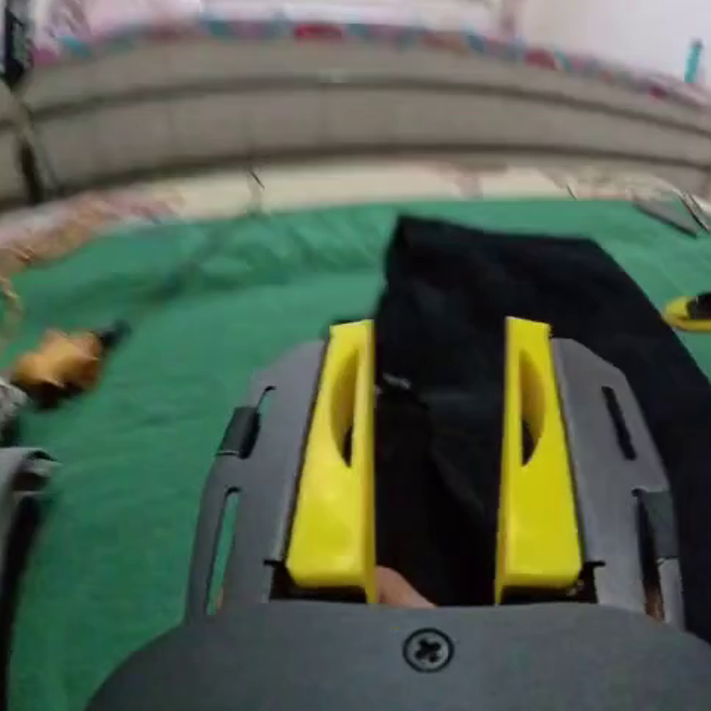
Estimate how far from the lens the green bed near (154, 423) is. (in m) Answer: about 0.444 metres
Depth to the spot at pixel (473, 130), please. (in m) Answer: about 1.518 metres
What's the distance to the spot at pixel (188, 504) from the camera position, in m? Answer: about 0.377 metres
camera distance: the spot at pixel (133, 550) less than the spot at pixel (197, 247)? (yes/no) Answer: yes
